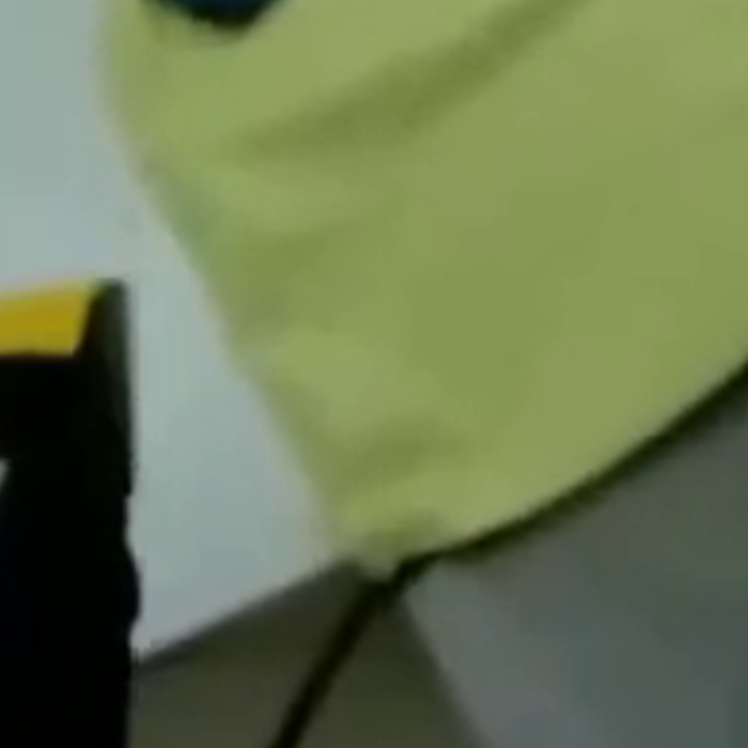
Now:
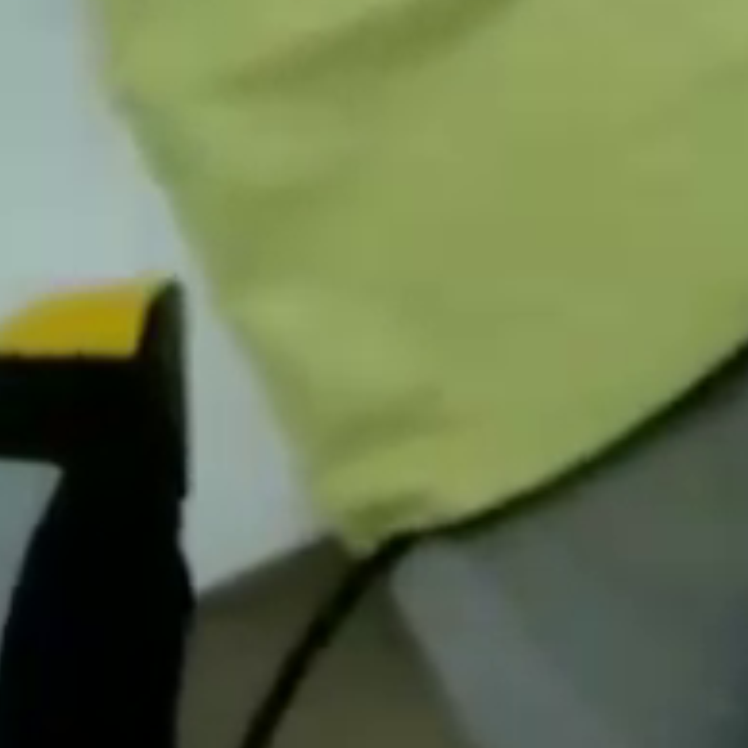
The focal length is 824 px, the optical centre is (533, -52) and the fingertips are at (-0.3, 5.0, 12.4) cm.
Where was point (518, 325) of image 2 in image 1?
[523, 359]
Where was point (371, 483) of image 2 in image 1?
[387, 508]
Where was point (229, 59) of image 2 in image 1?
[243, 123]
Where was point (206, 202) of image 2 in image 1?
[224, 254]
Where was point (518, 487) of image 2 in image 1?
[530, 507]
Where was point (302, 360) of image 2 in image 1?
[318, 396]
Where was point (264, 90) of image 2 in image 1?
[277, 151]
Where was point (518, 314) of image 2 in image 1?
[523, 348]
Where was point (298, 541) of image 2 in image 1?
[317, 566]
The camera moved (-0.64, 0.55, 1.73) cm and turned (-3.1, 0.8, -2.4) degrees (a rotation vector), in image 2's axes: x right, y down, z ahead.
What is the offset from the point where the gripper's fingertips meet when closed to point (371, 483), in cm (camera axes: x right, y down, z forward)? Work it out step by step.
Match in image 1: (387, 508)
Lens distortion: too large to triangulate
Depth ≈ 16.4 cm
Right of the camera ≈ -3.9 cm
Down from the camera ≈ 12.8 cm
Offset = (right, down, depth) - fingertips = (-3.9, 12.8, 16.4) - (-0.3, 5.0, 12.4) = (-3.6, 7.8, 4.0) cm
Would the fingertips close on that exact spot? no
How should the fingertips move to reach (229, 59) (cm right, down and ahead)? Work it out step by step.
Match in image 1: (243, 123)
Lens distortion: too large to triangulate
Depth ≈ 23.2 cm
Right of the camera ≈ -9.1 cm
Down from the camera ≈ 3.3 cm
Offset = (right, down, depth) - fingertips = (-9.1, 3.3, 23.2) - (-0.3, 5.0, 12.4) = (-8.8, -1.7, 10.8) cm
Would the fingertips close on that exact spot? no
